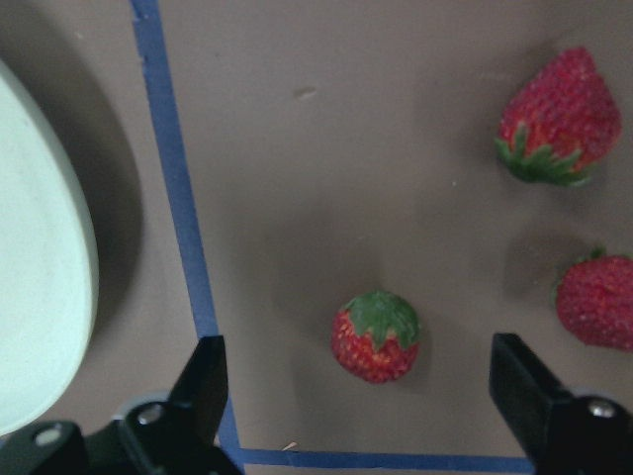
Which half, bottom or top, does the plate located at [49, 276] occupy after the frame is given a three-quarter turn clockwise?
bottom
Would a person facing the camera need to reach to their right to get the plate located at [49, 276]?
yes
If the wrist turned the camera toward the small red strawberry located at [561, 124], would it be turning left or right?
right
